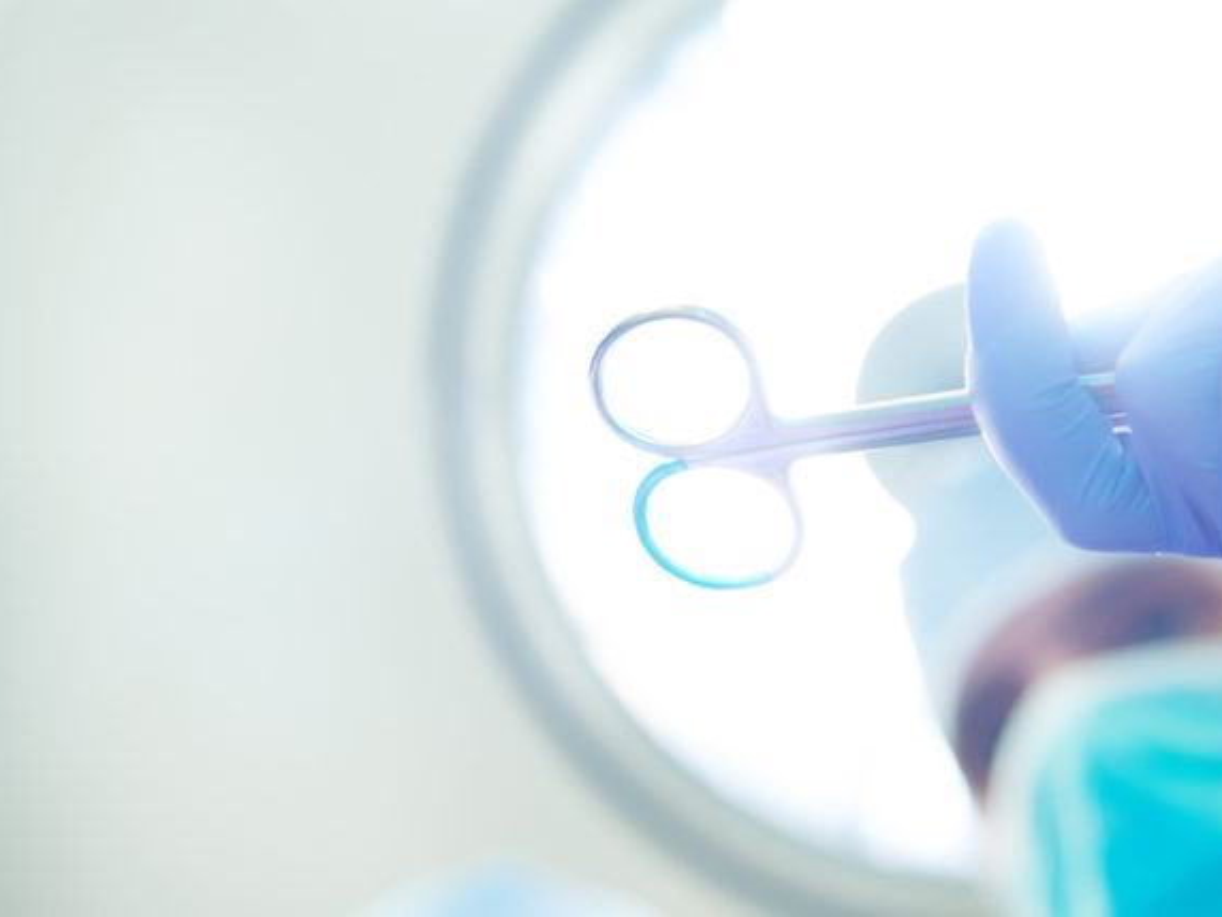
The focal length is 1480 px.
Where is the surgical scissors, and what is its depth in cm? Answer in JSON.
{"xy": [782, 439], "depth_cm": 30.3}
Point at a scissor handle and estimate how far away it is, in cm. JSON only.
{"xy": [680, 315], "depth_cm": 30.3}
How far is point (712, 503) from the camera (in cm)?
35.4
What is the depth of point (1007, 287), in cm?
31.0
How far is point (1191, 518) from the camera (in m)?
0.315
